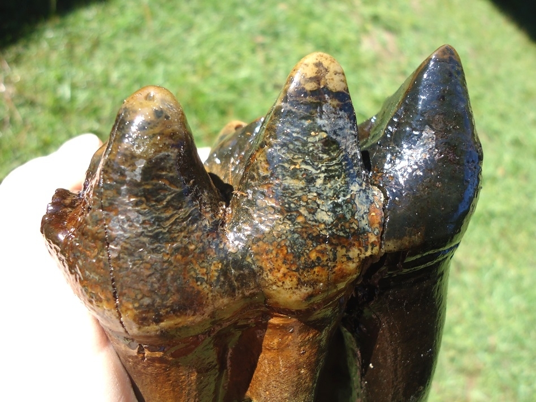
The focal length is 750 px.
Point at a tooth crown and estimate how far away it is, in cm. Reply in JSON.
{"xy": [426, 157], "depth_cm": 16.2}
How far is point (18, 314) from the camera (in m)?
0.177
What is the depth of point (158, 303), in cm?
14.7
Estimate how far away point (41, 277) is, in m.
0.181
